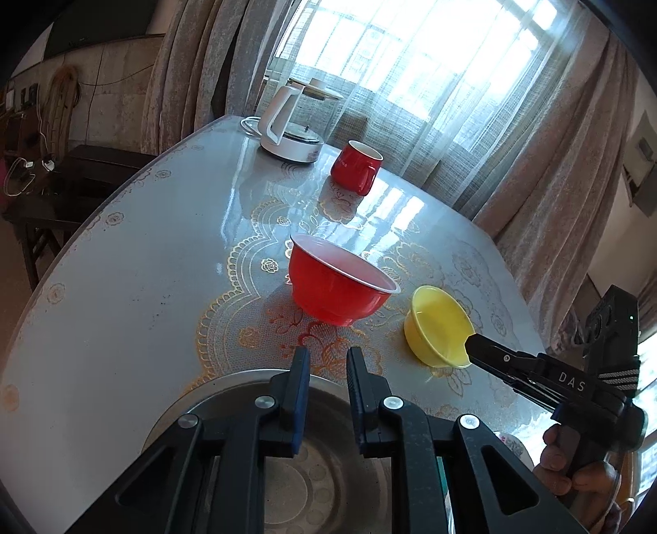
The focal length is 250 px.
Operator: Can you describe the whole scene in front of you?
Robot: I'm looking over a table with a shiny, patterned cover, set near a bright window with sheer and heavier curtains. Several pieces of kitchenware stand on it, including a kettle, a red mug, a red bowl, a yellow bowl and a round metal dish. My dark gripper jaws are in the foreground, and a hand is holding another black gripper labelled DAS on the right.
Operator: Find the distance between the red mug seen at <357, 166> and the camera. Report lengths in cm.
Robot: Around 44.5 cm.
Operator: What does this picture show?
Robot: It shows a table by a curtained window with a kettle, a mug, bowls and a metal dish on it, along with two black grippers.
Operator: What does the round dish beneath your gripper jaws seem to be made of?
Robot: Shiny metal, likely stainless steel
